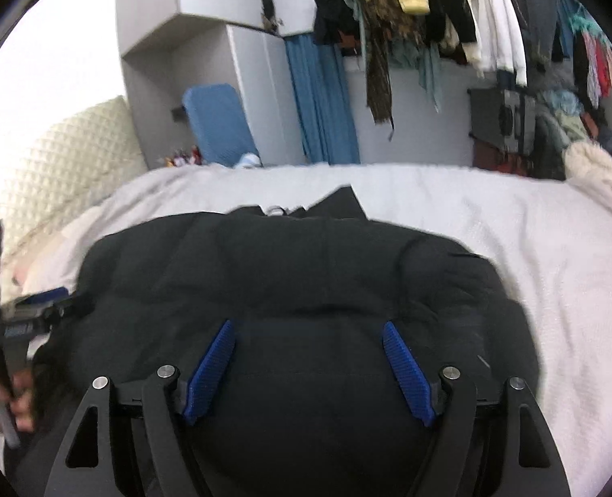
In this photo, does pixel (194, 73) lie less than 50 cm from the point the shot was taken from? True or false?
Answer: False.
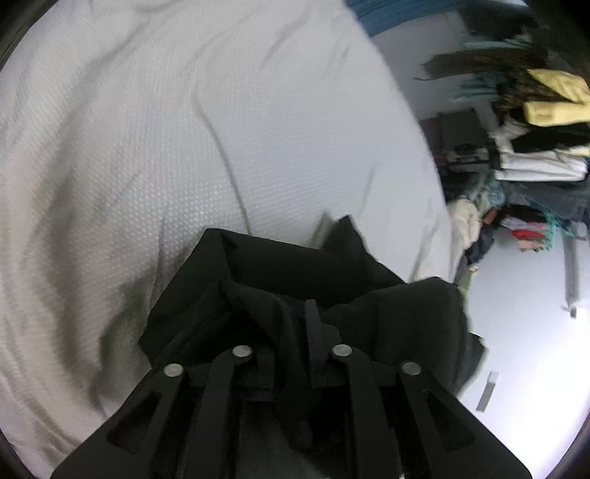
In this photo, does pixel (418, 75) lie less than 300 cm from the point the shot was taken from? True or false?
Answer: True.
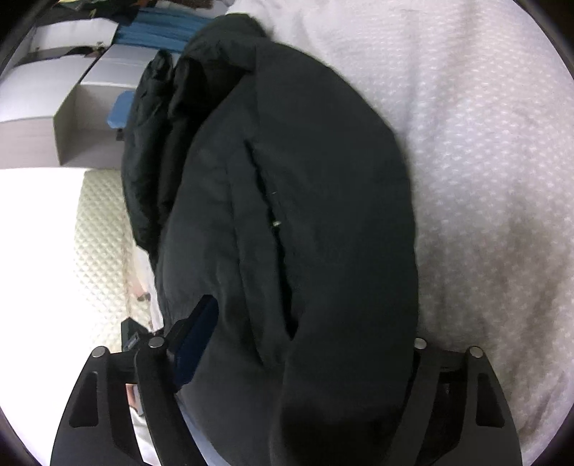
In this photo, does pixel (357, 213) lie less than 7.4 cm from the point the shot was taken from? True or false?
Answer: False.
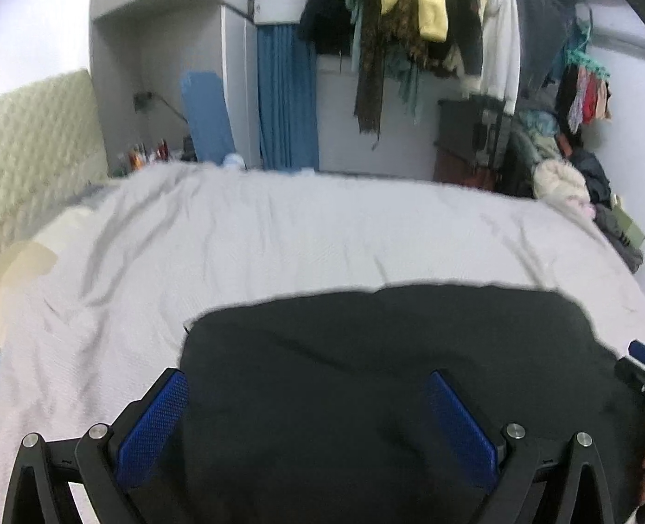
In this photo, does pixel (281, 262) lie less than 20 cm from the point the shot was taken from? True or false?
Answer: False.
